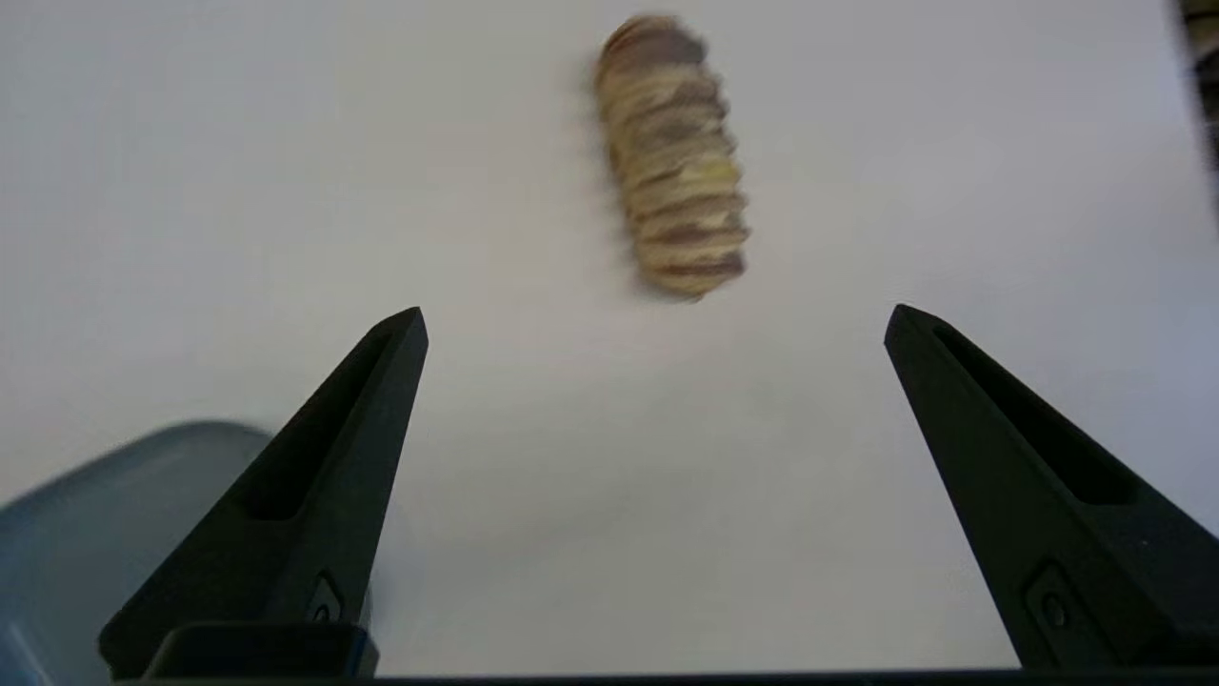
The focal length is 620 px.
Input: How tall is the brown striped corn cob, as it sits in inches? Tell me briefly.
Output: Its top is 1.7 inches up.
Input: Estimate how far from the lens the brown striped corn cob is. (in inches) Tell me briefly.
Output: That's 12.6 inches.
